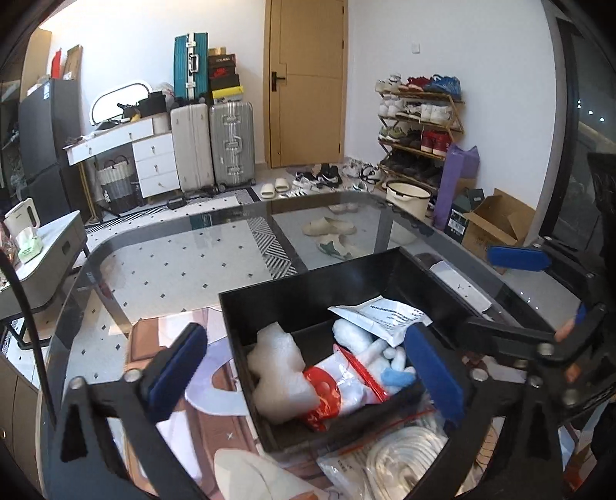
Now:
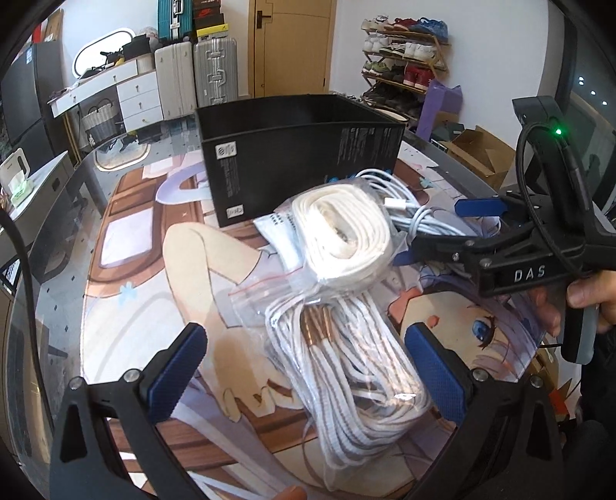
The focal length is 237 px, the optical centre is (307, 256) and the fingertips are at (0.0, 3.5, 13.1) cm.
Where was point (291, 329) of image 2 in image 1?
out of view
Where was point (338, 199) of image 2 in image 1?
[411, 455]
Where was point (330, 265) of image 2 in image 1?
out of view
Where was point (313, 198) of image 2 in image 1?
[389, 458]
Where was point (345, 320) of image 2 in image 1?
out of view
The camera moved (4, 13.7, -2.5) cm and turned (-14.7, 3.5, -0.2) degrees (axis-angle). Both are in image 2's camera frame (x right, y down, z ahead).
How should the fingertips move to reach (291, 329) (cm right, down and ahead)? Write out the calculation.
Same point in image 1: out of view, so can't triangulate
Estimated depth ≈ 11.0 cm
Right of the camera = (x - centre x) * depth / focal length = (291 - 307) * 11.0 / 237 = -0.7 cm
Down from the camera = (y - centre y) * depth / focal length = (329 - 256) * 11.0 / 237 = 3.4 cm
Offset = (right, down, depth) - fingertips = (-0.7, 3.4, 11.0) - (0.0, 3.5, 13.1) = (-0.7, -0.1, -2.1) cm
Between the fingers? yes
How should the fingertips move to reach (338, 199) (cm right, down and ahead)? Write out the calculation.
Same point in image 1: (411, 455)
Lens distortion: too large to triangulate
Estimated depth ≈ 14.8 cm
Right of the camera ≈ 2.0 cm
Down from the camera ≈ -3.7 cm
Offset = (right, down, depth) - fingertips = (2.0, -3.7, 14.8) - (0.0, 3.5, 13.1) = (2.0, -7.2, 1.7) cm
Between the fingers? no
